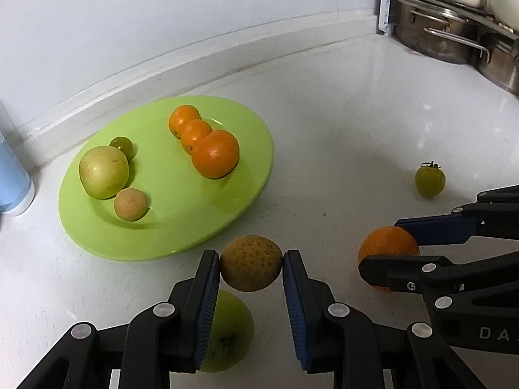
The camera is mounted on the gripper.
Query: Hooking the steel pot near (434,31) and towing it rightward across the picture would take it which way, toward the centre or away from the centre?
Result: Away from the centre
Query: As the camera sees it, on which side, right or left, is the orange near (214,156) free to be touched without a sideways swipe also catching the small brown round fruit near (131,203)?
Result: Right
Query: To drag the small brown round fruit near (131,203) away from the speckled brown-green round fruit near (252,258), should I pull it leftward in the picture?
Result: Yes
